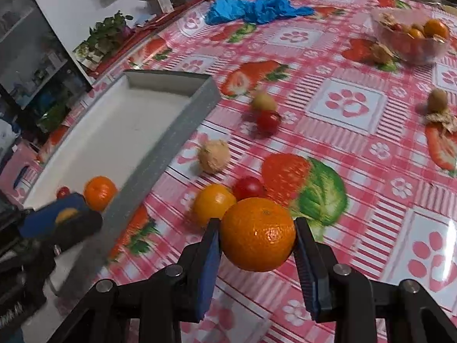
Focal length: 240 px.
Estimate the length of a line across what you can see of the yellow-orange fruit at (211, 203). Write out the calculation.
Actual size ≈ 3.8 cm
Endpoints: (193, 222), (228, 187)
Apparent size = sqrt((228 - 193)^2 + (222 - 187)^2) = 49 px
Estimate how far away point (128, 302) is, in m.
0.06
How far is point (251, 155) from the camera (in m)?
0.22
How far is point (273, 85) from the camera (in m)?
0.28
